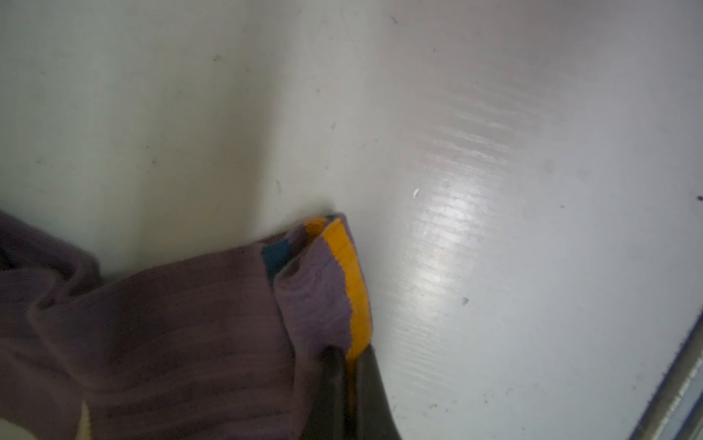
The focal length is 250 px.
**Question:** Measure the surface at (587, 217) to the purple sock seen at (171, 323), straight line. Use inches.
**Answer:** 7.0 in

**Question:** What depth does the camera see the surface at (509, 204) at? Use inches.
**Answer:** 3.9 in

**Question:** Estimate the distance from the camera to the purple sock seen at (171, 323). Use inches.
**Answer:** 4.1 in

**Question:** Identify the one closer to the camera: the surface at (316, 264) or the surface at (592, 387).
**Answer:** The surface at (316, 264)

